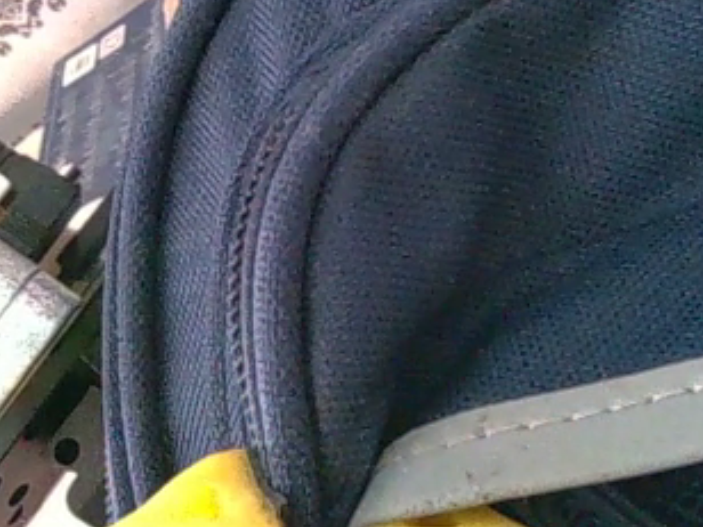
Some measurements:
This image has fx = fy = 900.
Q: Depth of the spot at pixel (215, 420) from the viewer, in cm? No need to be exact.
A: 9 cm
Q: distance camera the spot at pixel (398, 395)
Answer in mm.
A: 93 mm
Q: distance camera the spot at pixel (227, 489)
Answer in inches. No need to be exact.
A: 3 in
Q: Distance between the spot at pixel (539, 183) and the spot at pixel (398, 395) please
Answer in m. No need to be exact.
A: 0.03 m
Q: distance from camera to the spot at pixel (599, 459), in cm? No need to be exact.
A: 8 cm
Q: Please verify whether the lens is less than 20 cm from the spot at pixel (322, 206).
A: yes
